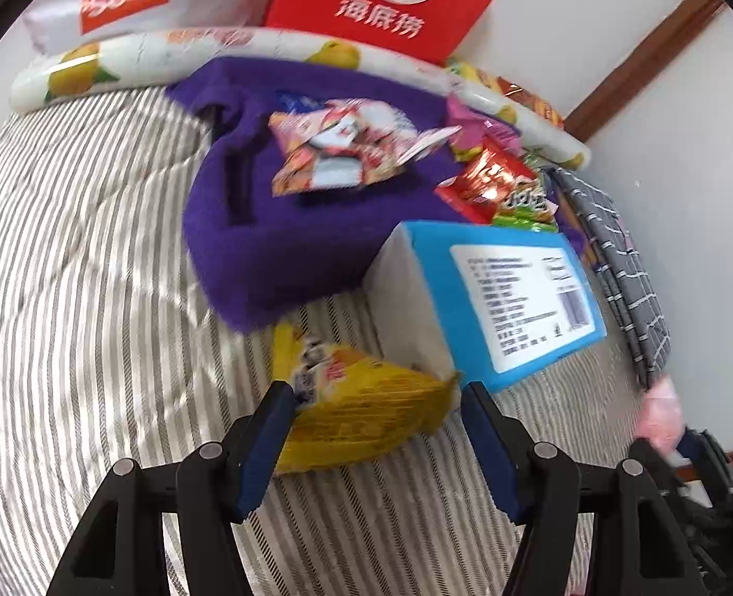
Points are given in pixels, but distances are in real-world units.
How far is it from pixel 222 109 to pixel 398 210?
5.73 inches

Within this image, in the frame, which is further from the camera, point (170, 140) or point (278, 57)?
point (278, 57)

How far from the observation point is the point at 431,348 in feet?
0.44

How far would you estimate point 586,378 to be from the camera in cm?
24.2

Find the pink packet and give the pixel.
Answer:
[662, 408]

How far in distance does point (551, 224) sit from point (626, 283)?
177 millimetres

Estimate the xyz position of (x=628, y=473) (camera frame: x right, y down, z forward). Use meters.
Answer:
(0.067, 0.045, 0.052)

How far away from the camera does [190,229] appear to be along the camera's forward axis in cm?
12.5

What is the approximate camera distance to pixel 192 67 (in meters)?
0.19

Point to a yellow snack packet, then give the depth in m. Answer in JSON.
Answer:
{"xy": [362, 413], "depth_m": 0.111}

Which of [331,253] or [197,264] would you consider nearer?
[197,264]

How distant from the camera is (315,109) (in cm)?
22.6

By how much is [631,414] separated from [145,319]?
457 mm

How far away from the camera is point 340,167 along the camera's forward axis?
0.16 meters

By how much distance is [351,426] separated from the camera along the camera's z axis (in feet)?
0.37

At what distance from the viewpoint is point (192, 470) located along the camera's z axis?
0.202 ft

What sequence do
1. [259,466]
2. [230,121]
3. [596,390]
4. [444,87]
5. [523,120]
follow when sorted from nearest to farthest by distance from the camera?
[259,466]
[230,121]
[596,390]
[444,87]
[523,120]

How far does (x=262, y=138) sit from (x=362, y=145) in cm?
8.1

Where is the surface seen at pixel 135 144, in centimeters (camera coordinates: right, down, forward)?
(-16.9, -11.2, 16.8)
